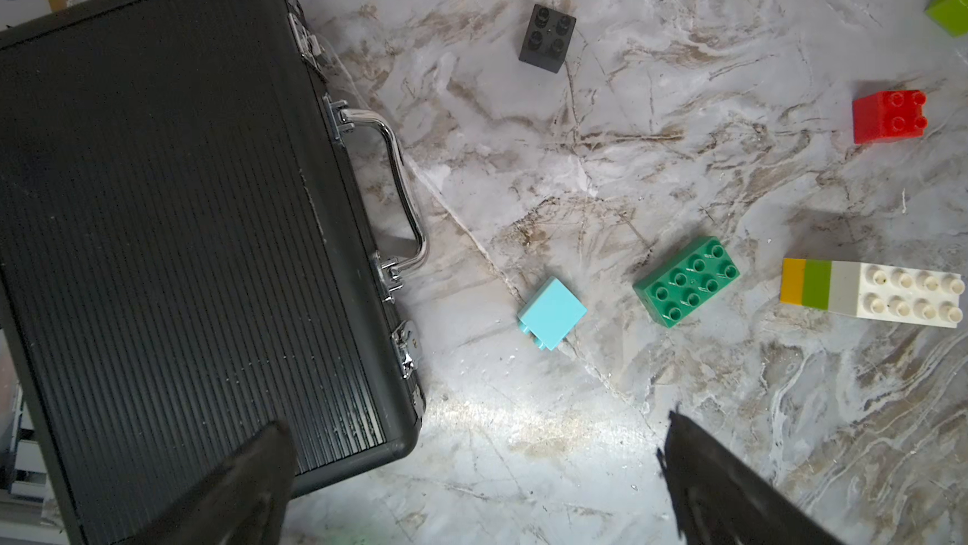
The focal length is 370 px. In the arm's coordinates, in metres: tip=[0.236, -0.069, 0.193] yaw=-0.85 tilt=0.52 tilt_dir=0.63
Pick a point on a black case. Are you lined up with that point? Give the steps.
Black case: pixel (153, 224)
Spot straight below the gripper: (465, 309)
Offset right in the picture ≈ -0.180 m
Offset up in the picture ≈ 0.057 m
Picture right, in the arm's axes = (cos(yaw), sin(yaw)) = (cos(-0.85), sin(-0.85)) = (0.660, -0.751)
Picture up, in the arm's axes = (-sin(yaw), cos(yaw)) = (0.751, 0.660)
Move = offset right * picture right + offset up * picture up = -0.180 * (0.660, -0.751) + 0.057 * (0.751, 0.660) = (-0.076, 0.173) m
Goal = tip + move = (0.236, -0.069) + (-0.076, 0.173) = (0.160, 0.104) m
Length of the move = sqrt((-0.076)^2 + 0.173^2) = 0.189 m
Lined up (within 0.02 m)? 0.189 >= 0.02, so no
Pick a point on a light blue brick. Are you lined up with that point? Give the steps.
Light blue brick: pixel (552, 312)
Spot straight below the gripper: (465, 309)
Offset right in the picture ≈ 0.062 m
Offset up in the picture ≈ 0.000 m
Picture right, in the arm's axes = (cos(yaw), sin(yaw)) = (cos(-0.85), sin(-0.85)) = (0.660, -0.751)
Picture up, in the arm's axes = (-sin(yaw), cos(yaw)) = (0.751, 0.660)
Move = offset right * picture right + offset up * picture up = 0.062 * (0.660, -0.751) + 0.000 * (0.751, 0.660) = (0.041, -0.047) m
Goal = tip + move = (0.236, -0.069) + (0.041, -0.047) = (0.277, -0.116) m
Length of the move = sqrt(0.041^2 + (-0.047)^2) = 0.062 m
Lined up (within 0.02 m)? 0.062 >= 0.02, so no
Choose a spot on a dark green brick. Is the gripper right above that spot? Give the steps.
Dark green brick: pixel (688, 280)
Spot straight below the gripper: (465, 309)
Offset right in the picture ≈ 0.157 m
Offset up in the picture ≈ 0.022 m
Picture right, in the arm's axes = (cos(yaw), sin(yaw)) = (cos(-0.85), sin(-0.85)) = (0.660, -0.751)
Picture up, in the arm's axes = (-sin(yaw), cos(yaw)) = (0.751, 0.660)
Move = offset right * picture right + offset up * picture up = 0.157 * (0.660, -0.751) + 0.022 * (0.751, 0.660) = (0.120, -0.103) m
Goal = tip + move = (0.236, -0.069) + (0.120, -0.103) = (0.356, -0.172) m
Length of the move = sqrt(0.120^2 + (-0.103)^2) = 0.158 m
Lined up (within 0.02 m)? 0.158 >= 0.02, so no
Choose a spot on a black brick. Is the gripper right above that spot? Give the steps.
Black brick: pixel (547, 38)
Spot straight below the gripper: (465, 309)
Offset right in the picture ≈ 0.058 m
Offset up in the picture ≈ 0.183 m
Picture right, in the arm's axes = (cos(yaw), sin(yaw)) = (cos(-0.85), sin(-0.85)) = (0.660, -0.751)
Picture up, in the arm's axes = (-sin(yaw), cos(yaw)) = (0.751, 0.660)
Move = offset right * picture right + offset up * picture up = 0.058 * (0.660, -0.751) + 0.183 * (0.751, 0.660) = (0.176, 0.077) m
Goal = tip + move = (0.236, -0.069) + (0.176, 0.077) = (0.412, 0.008) m
Length of the move = sqrt(0.176^2 + 0.077^2) = 0.192 m
Lined up (within 0.02 m)? 0.192 >= 0.02, so no
